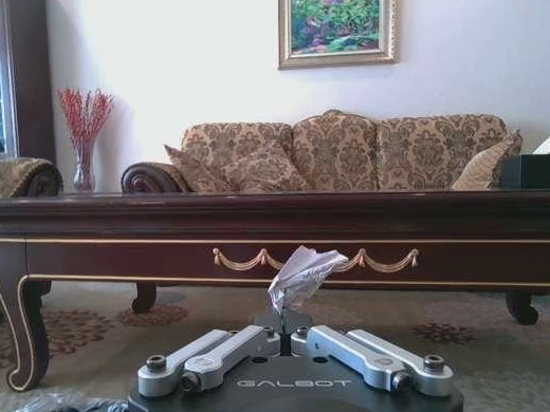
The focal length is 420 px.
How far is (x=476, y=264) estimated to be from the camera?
889 mm

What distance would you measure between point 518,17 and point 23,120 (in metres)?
3.434

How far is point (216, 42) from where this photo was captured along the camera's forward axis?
9.987 feet

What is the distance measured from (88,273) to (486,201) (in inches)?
36.14

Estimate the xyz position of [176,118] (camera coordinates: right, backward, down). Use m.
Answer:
(-0.742, -3.109, -0.652)

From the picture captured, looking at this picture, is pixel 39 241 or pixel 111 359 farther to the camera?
pixel 111 359

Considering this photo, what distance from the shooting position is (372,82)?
2925 millimetres

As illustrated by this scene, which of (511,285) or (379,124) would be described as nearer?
(511,285)

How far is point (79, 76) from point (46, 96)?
0.987 ft

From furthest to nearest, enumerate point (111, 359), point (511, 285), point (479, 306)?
point (479, 306) → point (111, 359) → point (511, 285)

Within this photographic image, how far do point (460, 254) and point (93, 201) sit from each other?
2.656 ft

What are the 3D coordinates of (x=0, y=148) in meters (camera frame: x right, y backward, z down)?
(-2.030, -2.993, -0.428)

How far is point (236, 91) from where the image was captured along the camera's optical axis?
3045 mm

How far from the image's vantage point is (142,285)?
1735 millimetres

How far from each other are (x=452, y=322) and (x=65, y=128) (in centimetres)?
304.9

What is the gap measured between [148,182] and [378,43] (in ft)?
6.000

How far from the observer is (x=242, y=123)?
109.89 inches

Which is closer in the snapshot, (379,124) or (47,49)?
(379,124)

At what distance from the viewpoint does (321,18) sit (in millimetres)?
2937

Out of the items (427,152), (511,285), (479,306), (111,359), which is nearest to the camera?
(511,285)

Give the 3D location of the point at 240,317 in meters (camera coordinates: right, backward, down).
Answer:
(-0.140, -1.659, 0.453)

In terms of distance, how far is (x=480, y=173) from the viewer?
7.087 feet

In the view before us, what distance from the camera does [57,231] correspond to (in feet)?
3.288
